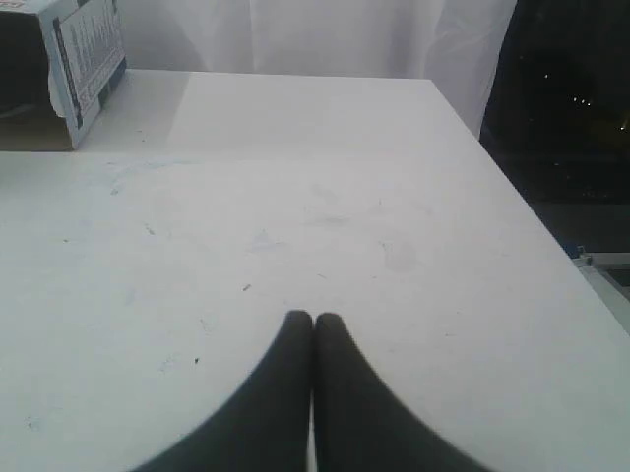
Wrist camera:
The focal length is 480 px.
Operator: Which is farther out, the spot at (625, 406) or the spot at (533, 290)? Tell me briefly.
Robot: the spot at (533, 290)
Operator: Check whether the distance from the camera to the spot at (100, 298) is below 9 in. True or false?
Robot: False
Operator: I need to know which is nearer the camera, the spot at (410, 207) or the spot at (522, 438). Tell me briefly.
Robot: The spot at (522, 438) is closer to the camera.
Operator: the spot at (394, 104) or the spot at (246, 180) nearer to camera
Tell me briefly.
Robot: Going with the spot at (246, 180).
